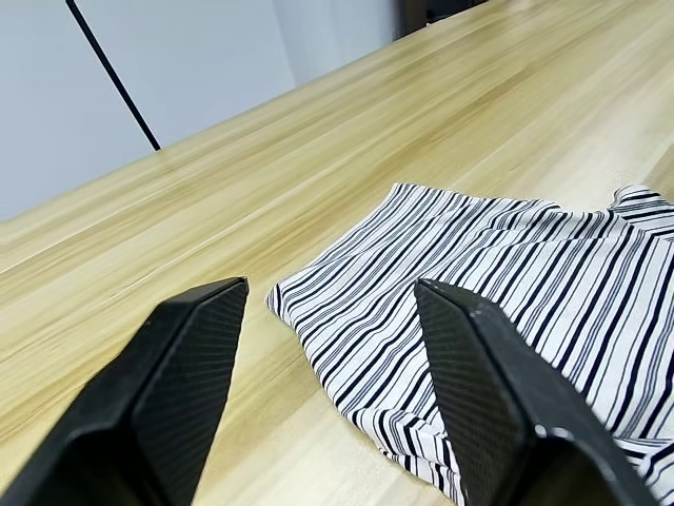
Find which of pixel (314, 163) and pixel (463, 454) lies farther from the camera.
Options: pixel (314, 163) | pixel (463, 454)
pixel (314, 163)
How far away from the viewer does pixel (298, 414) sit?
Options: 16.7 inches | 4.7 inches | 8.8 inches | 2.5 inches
8.8 inches
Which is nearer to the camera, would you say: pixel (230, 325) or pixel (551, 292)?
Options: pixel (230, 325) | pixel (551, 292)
pixel (230, 325)
